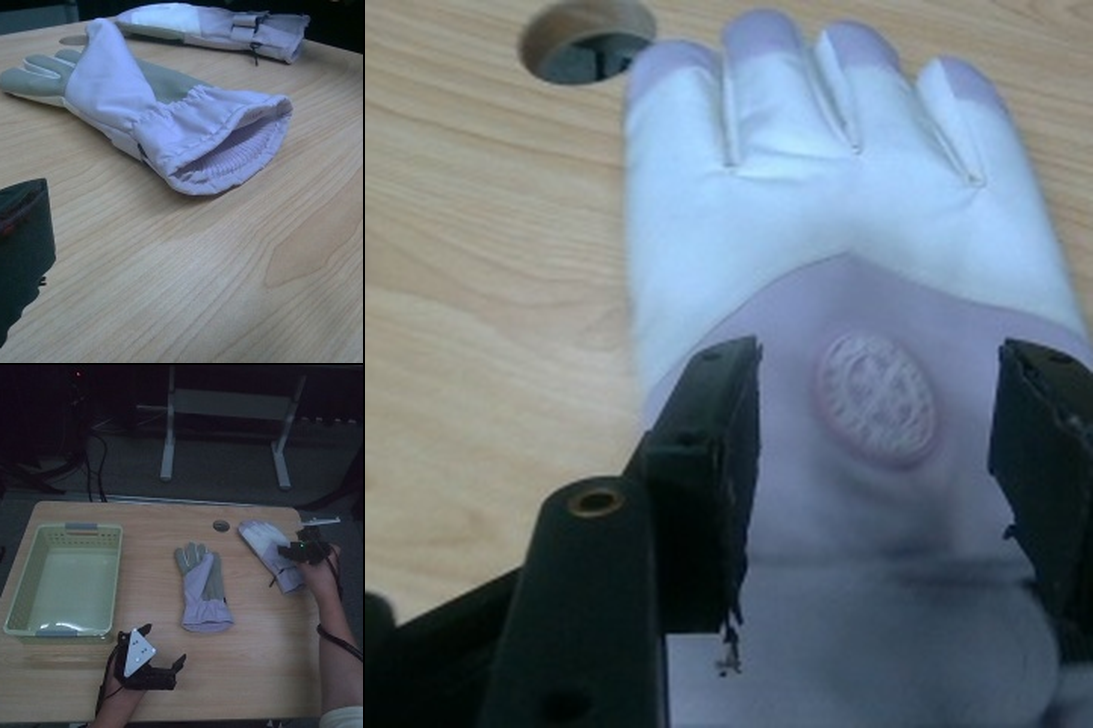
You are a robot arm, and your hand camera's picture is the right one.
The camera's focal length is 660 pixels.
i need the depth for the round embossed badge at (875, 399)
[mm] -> Around 111mm
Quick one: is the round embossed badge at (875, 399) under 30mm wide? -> Yep
